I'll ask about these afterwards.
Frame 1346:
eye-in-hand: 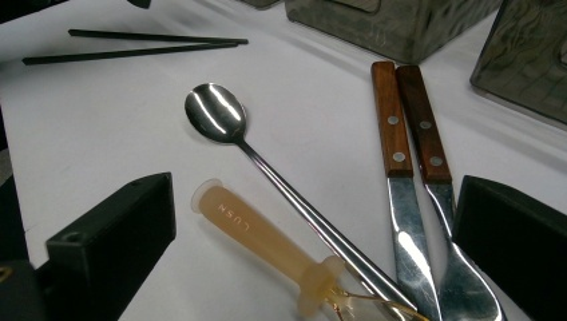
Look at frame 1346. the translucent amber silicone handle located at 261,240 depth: 127 millimetres
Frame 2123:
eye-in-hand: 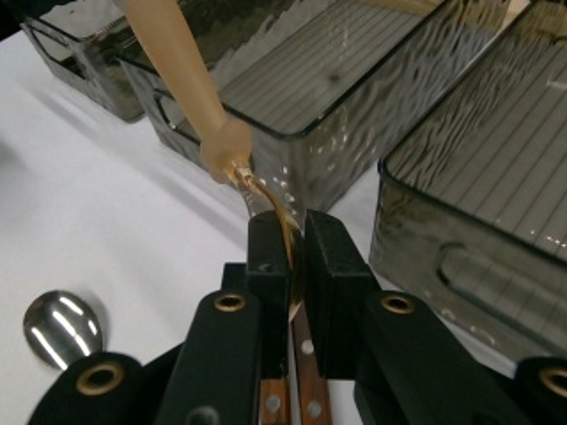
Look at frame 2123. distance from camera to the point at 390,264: 193 millimetres
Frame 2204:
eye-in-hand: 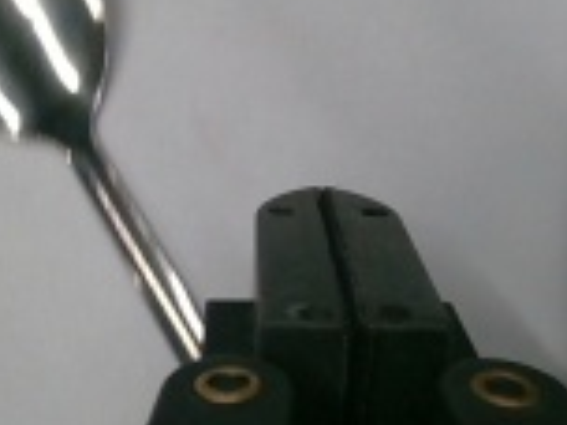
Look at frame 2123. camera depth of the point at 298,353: 179 millimetres
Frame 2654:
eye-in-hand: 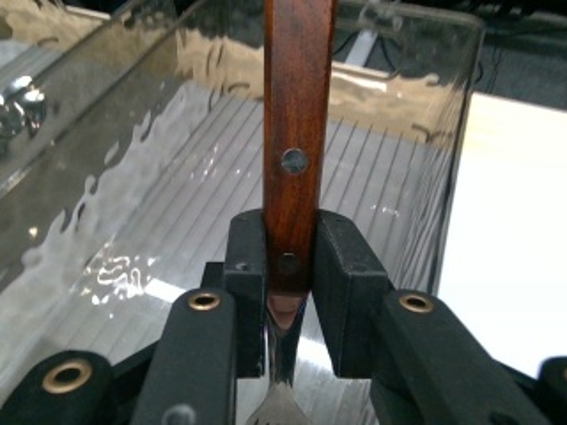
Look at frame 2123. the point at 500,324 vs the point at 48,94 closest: The point at 500,324
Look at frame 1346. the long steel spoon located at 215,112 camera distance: 191 millimetres
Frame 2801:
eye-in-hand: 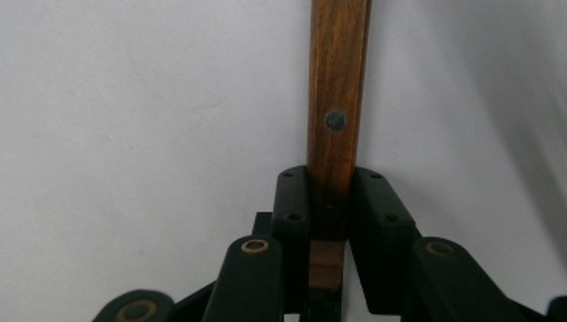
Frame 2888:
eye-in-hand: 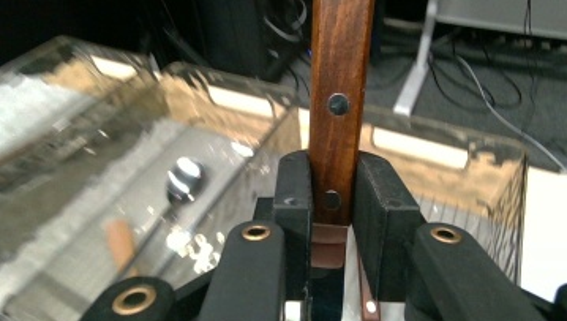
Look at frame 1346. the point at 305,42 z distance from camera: 258 millimetres
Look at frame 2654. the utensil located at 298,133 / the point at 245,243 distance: 25 millimetres
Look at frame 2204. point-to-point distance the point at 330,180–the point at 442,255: 22 millimetres
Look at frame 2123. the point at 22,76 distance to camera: 387 millimetres
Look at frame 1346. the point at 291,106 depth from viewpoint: 205 millimetres
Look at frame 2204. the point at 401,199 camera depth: 133 millimetres
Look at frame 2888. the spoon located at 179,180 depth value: 330 millimetres
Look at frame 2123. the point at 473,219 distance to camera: 135 millimetres
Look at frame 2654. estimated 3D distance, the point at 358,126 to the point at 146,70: 142 millimetres
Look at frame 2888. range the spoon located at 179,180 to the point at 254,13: 1146 millimetres
